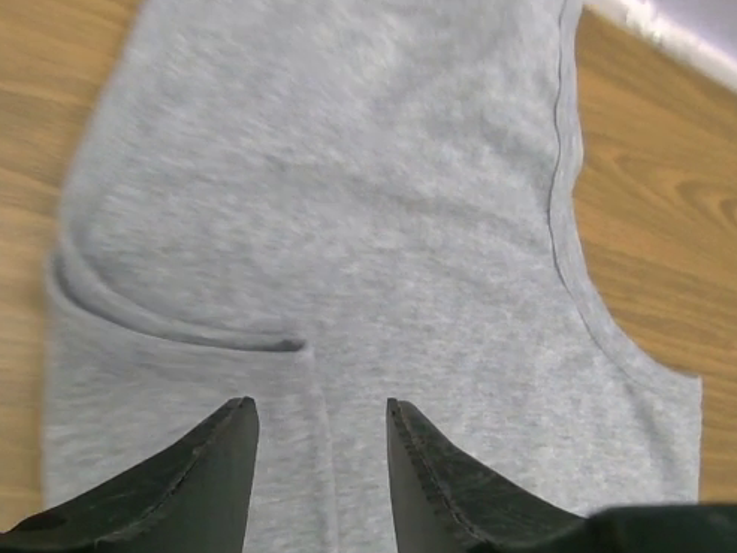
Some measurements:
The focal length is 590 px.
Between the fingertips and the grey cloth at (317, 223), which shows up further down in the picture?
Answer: the fingertips
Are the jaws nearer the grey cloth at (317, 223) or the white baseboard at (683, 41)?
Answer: grey cloth
